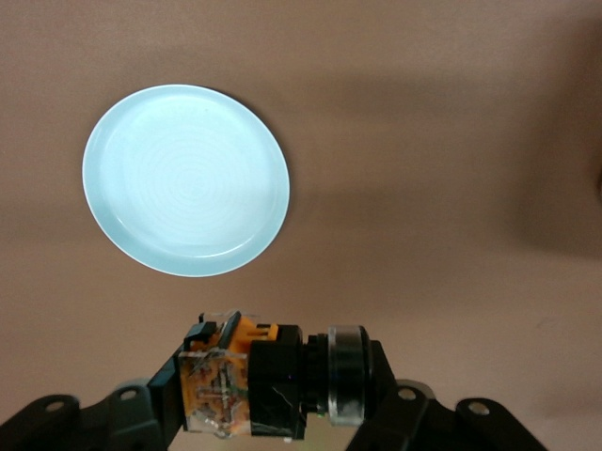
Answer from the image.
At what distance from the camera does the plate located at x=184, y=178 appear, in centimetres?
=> 34.7
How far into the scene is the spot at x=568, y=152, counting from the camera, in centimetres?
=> 37.9
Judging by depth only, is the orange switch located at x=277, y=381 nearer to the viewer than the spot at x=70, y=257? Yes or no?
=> yes
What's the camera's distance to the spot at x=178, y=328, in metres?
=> 0.425
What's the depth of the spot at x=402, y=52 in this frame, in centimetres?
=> 32.3
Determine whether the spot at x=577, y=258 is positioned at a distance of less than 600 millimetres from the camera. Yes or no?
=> yes
